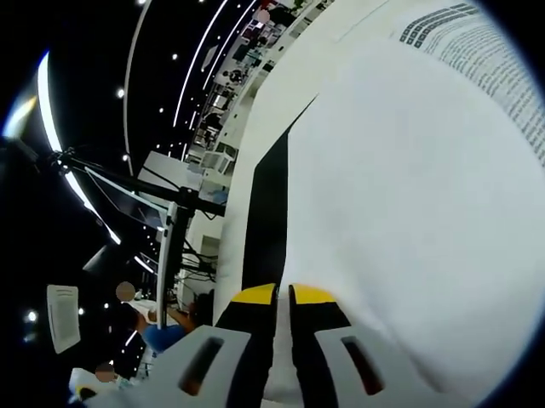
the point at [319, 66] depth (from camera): 22 cm
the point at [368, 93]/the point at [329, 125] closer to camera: the point at [368, 93]
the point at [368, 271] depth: 8 cm
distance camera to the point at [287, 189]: 19 cm
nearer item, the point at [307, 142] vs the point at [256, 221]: the point at [307, 142]
